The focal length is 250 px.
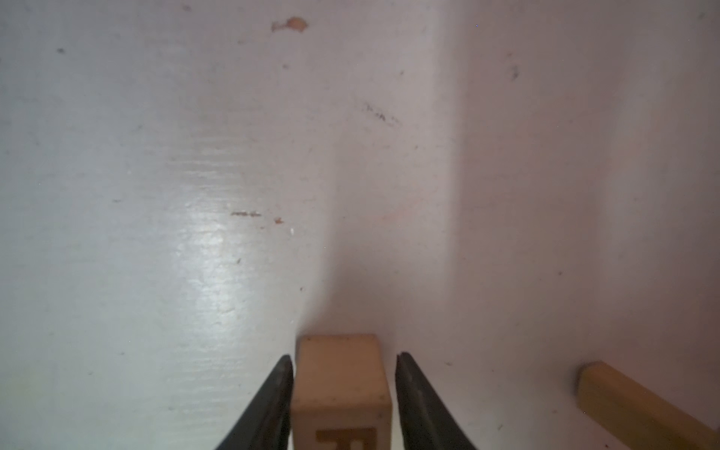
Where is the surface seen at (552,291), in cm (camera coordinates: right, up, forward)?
(8.0, -2.5, 9.9)

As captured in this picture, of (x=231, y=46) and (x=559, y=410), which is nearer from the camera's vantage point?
(x=231, y=46)

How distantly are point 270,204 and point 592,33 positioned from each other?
0.374 feet

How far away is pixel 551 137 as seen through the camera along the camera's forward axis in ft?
0.279

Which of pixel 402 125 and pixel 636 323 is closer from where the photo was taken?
pixel 402 125

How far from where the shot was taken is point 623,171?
89 millimetres

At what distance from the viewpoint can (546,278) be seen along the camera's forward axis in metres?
0.098

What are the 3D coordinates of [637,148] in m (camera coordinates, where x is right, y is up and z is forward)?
(0.100, 0.025, 0.087)

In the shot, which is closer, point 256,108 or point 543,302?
point 256,108

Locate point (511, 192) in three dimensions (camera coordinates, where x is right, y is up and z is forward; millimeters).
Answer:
(57, 11, 89)

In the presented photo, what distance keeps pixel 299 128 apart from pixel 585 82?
94 millimetres

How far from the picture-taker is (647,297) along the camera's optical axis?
0.101 meters

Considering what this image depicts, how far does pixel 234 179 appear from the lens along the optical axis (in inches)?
3.29

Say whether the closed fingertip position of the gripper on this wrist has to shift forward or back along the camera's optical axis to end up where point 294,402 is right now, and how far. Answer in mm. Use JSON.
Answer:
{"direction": "back", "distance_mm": 25}

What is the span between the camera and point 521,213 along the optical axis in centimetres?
9.1

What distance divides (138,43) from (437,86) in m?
0.090

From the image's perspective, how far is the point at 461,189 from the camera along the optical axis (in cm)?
8.8

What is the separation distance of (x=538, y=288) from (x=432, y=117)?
75 millimetres

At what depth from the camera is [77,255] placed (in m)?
0.087

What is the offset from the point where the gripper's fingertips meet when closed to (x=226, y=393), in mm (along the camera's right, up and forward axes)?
(-51, -14, 9)

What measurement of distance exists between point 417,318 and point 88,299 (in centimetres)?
12.2

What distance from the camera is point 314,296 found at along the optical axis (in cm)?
9.5

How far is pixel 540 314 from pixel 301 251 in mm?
98

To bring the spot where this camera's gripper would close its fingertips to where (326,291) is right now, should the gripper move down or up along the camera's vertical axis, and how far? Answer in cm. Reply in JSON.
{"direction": "up", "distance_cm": 2.7}

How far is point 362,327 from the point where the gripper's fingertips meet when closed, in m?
0.014
